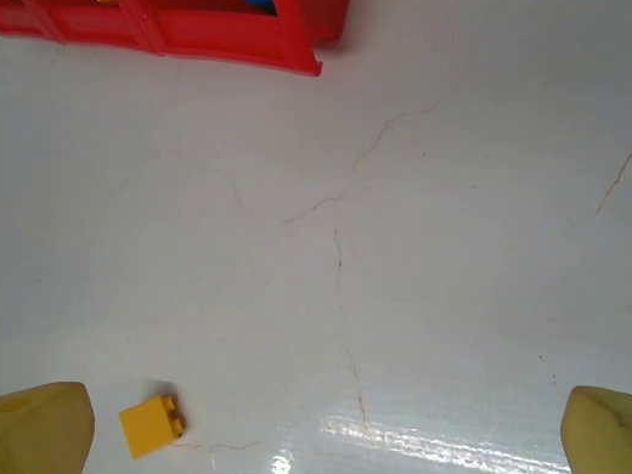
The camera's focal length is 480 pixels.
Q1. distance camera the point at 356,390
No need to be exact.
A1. Around 25 cm.

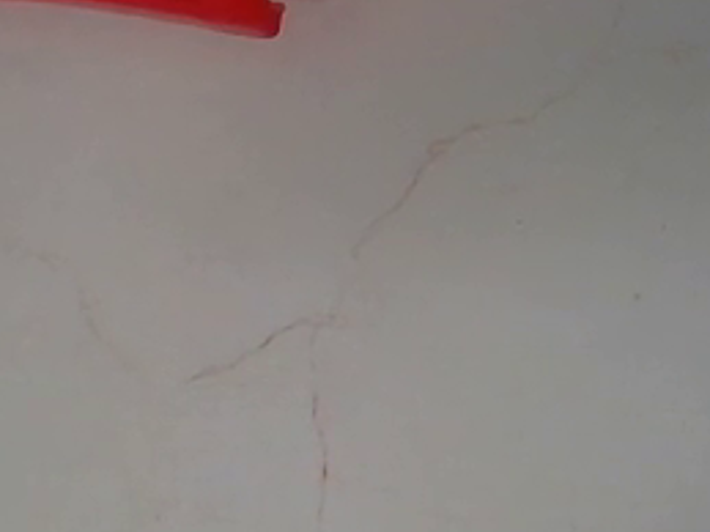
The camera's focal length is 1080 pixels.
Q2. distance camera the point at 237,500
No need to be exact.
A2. Around 26 cm.

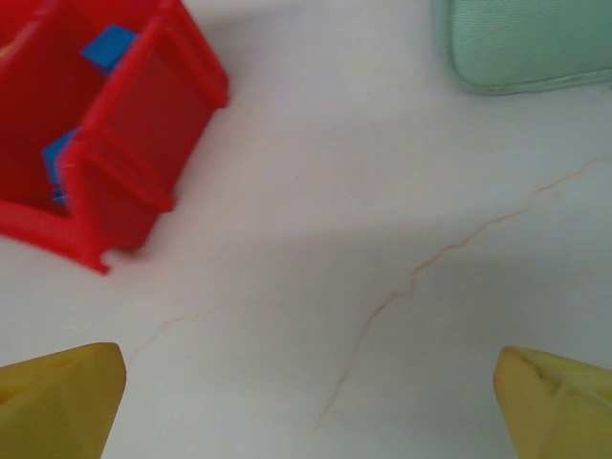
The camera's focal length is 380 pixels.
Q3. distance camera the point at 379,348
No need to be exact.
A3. Around 17 cm.

